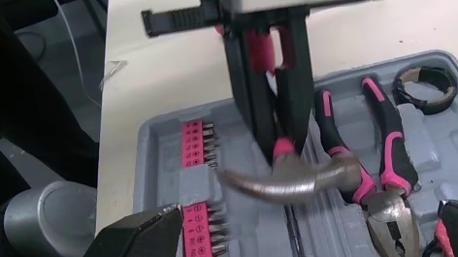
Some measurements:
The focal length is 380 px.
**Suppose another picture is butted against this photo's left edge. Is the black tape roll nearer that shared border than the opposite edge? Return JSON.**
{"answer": "no"}

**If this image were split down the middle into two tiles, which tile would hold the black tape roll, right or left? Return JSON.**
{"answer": "right"}

